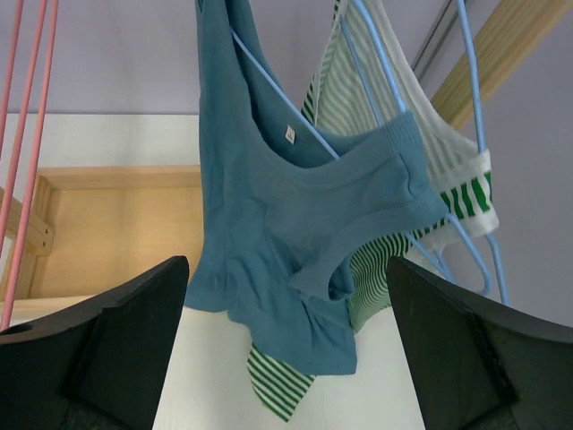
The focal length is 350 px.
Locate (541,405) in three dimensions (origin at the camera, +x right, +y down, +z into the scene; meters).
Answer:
(0.045, 0.033, 0.062)

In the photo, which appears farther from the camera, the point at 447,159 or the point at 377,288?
the point at 377,288

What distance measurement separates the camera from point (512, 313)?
87 mm

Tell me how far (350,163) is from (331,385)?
41.2 centimetres

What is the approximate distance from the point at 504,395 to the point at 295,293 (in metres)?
0.454

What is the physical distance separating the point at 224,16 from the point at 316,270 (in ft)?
0.822

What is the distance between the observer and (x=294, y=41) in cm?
60.7

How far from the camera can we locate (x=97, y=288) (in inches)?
21.28

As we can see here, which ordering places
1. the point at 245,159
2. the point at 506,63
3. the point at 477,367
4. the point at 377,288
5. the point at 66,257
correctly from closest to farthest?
1. the point at 477,367
2. the point at 506,63
3. the point at 377,288
4. the point at 245,159
5. the point at 66,257

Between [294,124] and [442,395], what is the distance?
251 mm

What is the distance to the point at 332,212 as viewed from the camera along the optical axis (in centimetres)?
29.1

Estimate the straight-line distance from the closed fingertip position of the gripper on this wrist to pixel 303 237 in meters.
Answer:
0.235

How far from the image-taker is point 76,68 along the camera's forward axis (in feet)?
1.990

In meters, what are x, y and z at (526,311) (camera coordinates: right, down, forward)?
(0.311, 0.121, 0.455)

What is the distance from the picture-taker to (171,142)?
27.27 inches

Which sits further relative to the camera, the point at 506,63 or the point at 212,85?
the point at 212,85

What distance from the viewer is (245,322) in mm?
525

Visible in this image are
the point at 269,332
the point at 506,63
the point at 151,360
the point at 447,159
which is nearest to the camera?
the point at 151,360

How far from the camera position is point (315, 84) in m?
0.375

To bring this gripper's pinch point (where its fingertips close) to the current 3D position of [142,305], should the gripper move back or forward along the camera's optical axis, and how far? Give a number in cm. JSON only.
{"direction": "back", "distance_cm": 4.4}

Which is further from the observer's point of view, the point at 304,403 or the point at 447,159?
the point at 304,403

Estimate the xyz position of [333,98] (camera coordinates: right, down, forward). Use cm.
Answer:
(4.6, -12.7, 37.2)

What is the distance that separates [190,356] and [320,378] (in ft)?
0.654

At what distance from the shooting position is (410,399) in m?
0.534

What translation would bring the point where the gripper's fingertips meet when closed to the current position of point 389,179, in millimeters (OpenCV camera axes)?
(61, -43, 59)

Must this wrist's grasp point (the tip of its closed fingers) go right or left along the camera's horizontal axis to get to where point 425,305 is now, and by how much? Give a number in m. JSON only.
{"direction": "right", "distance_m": 0.044}
